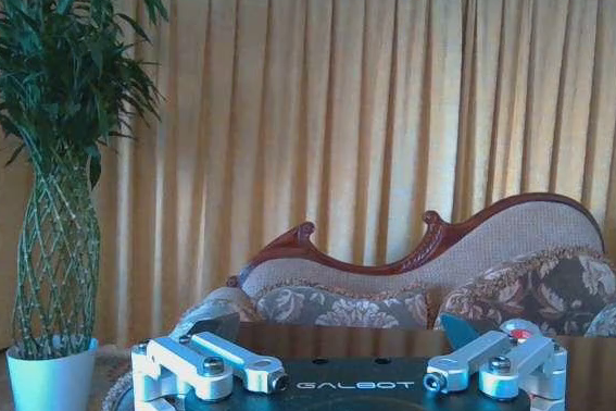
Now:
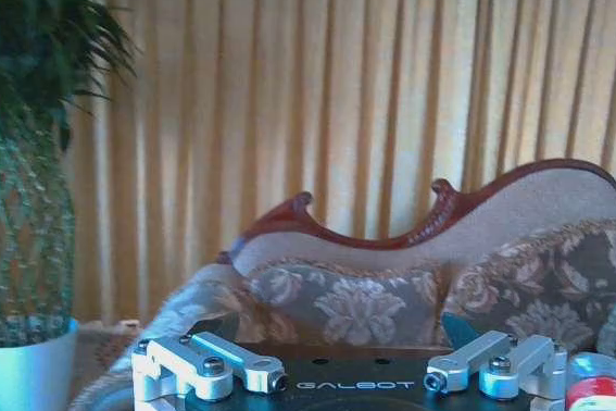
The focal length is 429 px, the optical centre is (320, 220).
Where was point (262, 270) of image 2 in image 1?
[268, 290]
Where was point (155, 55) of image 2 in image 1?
[175, 102]
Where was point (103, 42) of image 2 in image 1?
[134, 91]
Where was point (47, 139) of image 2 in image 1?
[81, 174]
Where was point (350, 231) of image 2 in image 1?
[349, 258]
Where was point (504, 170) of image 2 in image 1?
[491, 203]
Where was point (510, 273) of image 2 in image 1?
[492, 294]
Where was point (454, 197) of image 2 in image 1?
[443, 227]
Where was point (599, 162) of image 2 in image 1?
[578, 197]
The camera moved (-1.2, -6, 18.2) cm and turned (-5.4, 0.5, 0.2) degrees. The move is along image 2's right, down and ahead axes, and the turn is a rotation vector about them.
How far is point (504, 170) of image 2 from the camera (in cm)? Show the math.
Match in image 1: (491, 203)
Lens distortion: small
With the camera's turn undone = (491, 203) rotated by (5.4, -0.5, -0.2) degrees = (488, 162)
Shift in x = 488 - 504 = -16 px
Pixels from centre = 488 - 320 = 168 px
Depth = (focal length * move right - pixels from centre * move ahead) / shift = (429 * (-1.2) - 168 * 18.2) / (-16) = (-514.8 - 3057.6) / (-16) = -3572.4 / (-16) = 223.3 cm
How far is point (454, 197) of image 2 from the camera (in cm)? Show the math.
Match in image 1: (443, 227)
Lens distortion: small
With the camera's turn undone = (443, 227) rotated by (5.4, -0.5, -0.2) degrees = (439, 186)
Shift in x = 439 - 454 = -15 px
Pixels from centre = 439 - 320 = 119 px
Depth = (focal length * move right - pixels from centre * move ahead) / shift = (429 * (-1.2) - 119 * 18.2) / (-15) = (-514.8 - 2165.8) / (-15) = -2680.6 / (-15) = 178.7 cm
